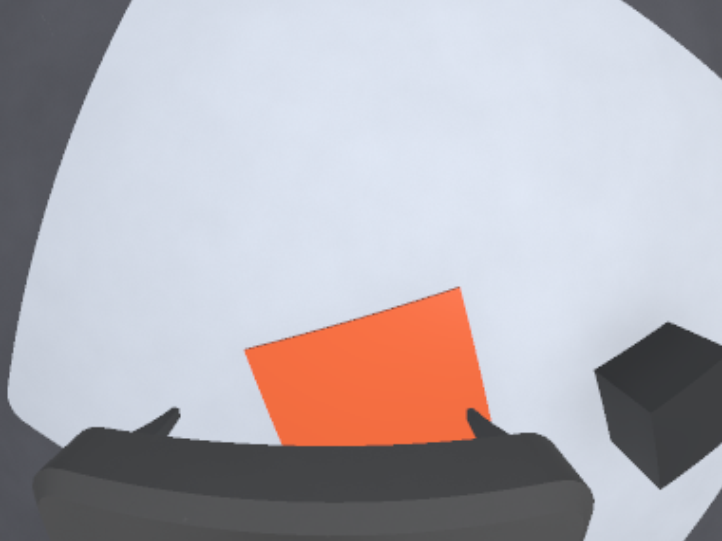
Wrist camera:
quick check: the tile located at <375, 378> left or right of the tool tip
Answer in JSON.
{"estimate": "right"}
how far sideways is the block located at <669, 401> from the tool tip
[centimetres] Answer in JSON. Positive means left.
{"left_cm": -12.8}
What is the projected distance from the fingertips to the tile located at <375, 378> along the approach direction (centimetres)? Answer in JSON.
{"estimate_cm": 1.8}
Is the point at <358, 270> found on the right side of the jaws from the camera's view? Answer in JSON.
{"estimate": true}
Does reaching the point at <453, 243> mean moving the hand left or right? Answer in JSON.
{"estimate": "right"}
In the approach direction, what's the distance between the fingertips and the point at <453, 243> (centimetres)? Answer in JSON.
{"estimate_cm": 1.9}
